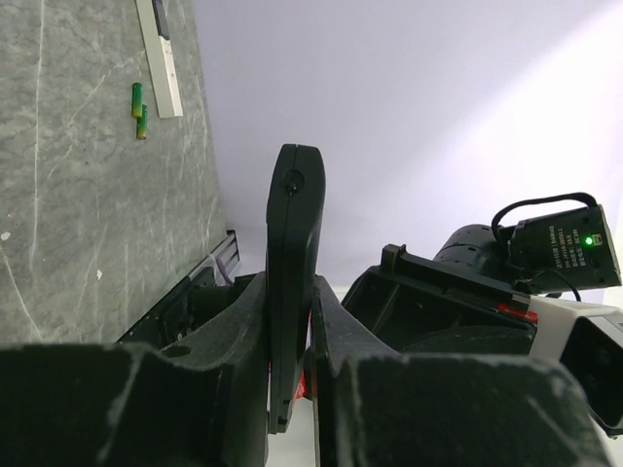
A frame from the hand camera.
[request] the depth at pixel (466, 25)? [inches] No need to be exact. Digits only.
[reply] 28
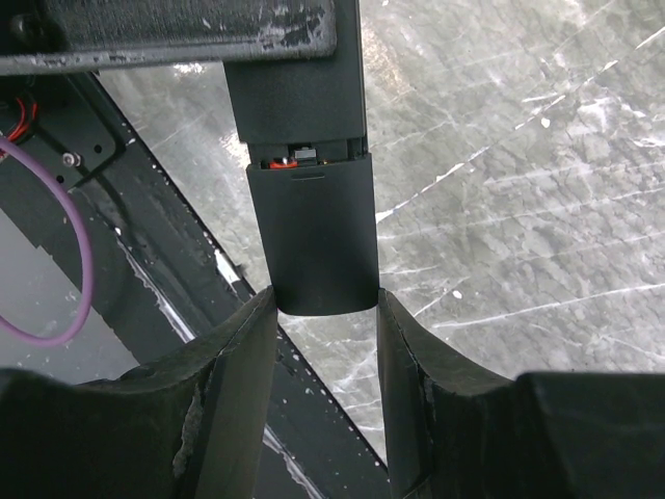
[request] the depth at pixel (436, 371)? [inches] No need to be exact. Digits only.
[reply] 3
